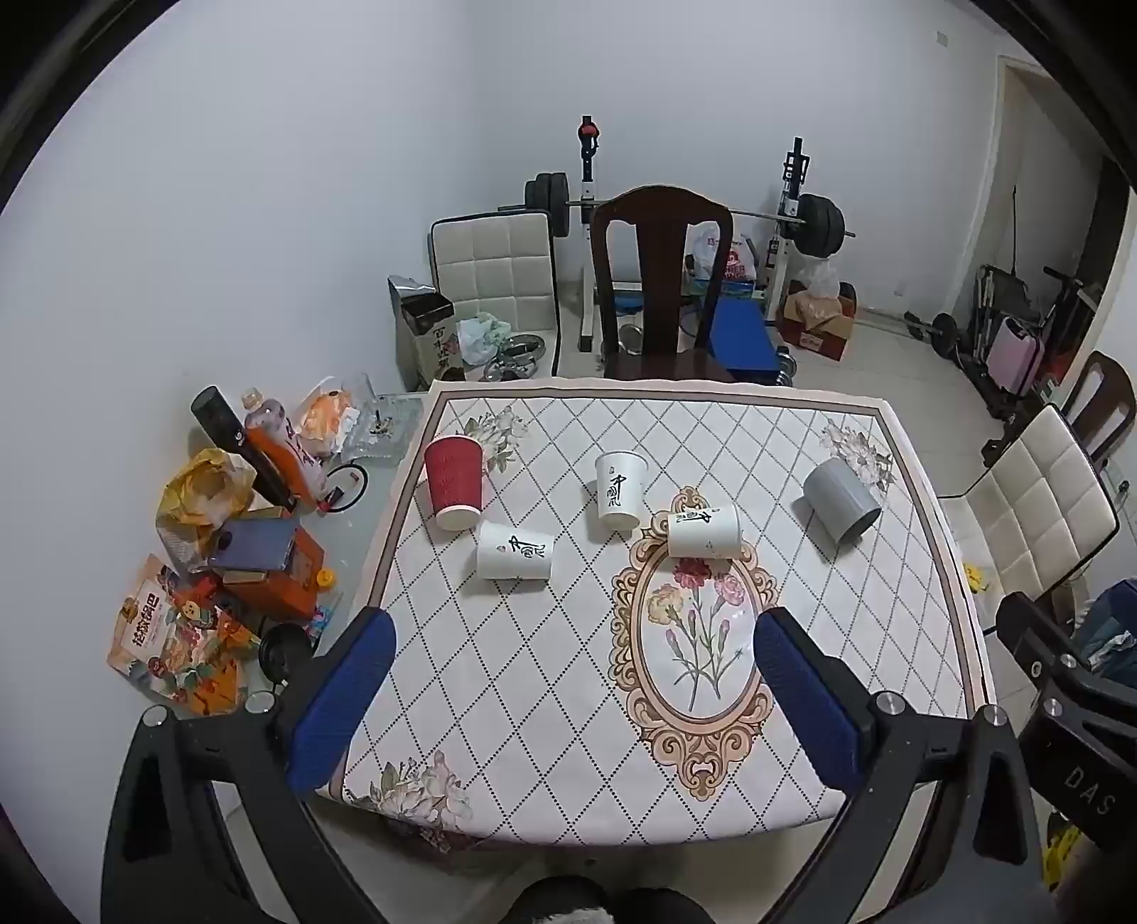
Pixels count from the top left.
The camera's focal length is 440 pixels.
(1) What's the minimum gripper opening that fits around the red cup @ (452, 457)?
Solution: Around 70 millimeters.
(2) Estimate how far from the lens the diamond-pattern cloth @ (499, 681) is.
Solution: Around 445 millimeters.
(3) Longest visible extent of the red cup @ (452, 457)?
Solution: Around 128 millimeters.
